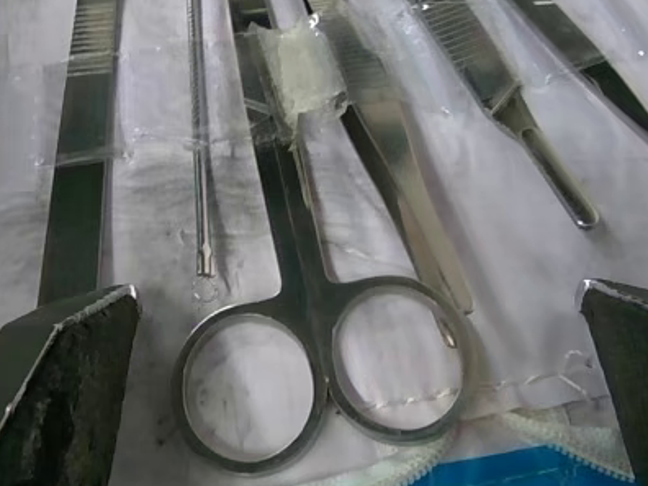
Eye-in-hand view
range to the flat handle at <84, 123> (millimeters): 127
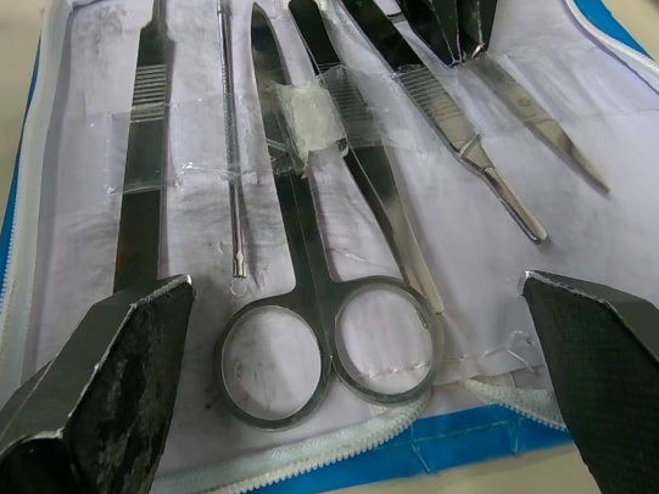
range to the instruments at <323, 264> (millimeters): 109
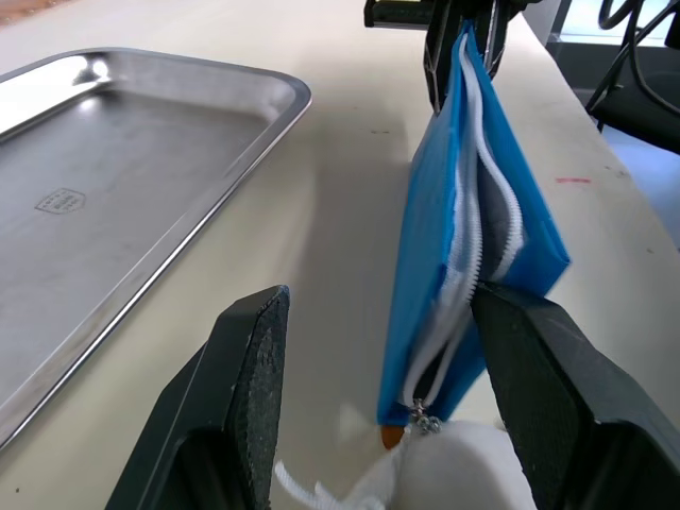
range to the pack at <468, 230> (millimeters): 92
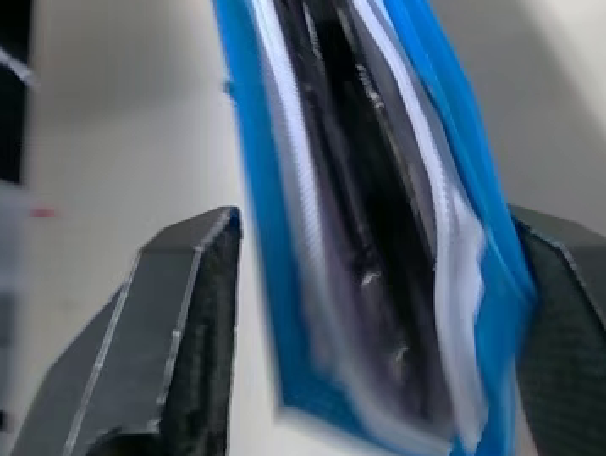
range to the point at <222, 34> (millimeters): 114
